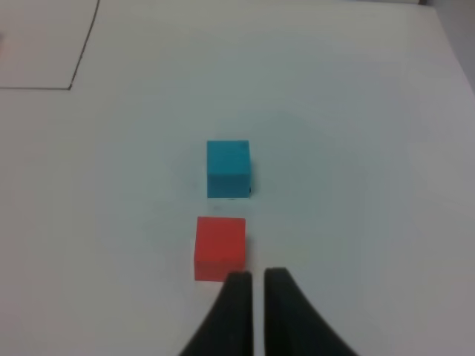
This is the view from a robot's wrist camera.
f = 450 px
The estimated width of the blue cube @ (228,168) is 4.1 centimeters.
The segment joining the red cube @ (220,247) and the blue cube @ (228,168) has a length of 8.2 centimeters.
